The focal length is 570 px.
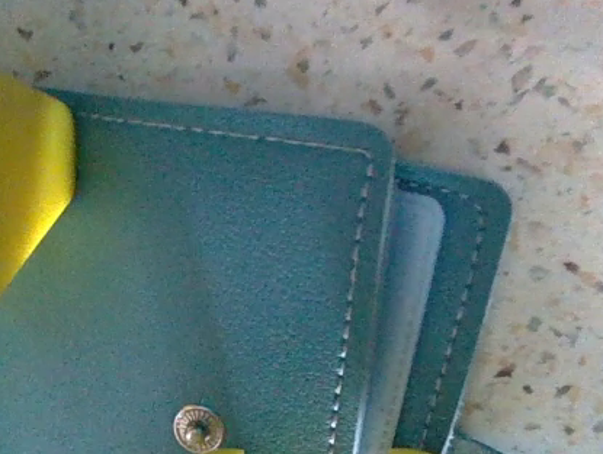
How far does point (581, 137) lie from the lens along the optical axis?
8.1cm

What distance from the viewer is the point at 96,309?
93 mm

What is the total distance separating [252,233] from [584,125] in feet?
0.164

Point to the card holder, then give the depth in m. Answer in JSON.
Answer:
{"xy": [186, 274], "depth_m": 0.088}

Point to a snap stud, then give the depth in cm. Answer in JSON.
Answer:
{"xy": [196, 427], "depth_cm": 9.1}

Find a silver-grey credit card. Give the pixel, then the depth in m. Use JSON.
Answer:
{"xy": [409, 274], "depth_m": 0.082}

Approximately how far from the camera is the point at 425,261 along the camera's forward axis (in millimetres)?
82

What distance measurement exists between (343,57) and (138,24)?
0.035m

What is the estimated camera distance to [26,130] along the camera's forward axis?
77 mm

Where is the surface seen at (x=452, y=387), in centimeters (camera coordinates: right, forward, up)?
(2.3, 8.7, -2.5)

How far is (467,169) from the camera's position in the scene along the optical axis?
3.40 inches

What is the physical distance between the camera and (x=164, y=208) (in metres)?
0.088

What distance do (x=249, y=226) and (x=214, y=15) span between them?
3.6cm

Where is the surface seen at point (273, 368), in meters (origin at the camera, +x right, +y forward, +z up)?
(-0.004, 0.085, -0.022)

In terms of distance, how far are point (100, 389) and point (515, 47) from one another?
8.5cm

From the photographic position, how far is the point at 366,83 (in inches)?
3.48

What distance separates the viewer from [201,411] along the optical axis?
3.55 inches
